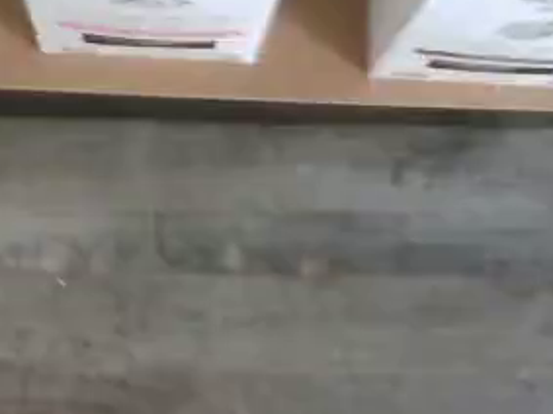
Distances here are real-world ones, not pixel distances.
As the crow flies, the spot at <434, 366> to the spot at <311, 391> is 3 in.
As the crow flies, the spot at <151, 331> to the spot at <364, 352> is 5 in.
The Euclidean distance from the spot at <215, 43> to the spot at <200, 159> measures 5 in.
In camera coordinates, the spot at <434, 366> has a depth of 29 in.
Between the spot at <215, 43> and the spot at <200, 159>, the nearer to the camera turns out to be the spot at <215, 43>.
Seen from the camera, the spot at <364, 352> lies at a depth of 28 in.
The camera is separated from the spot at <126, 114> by 29 in.
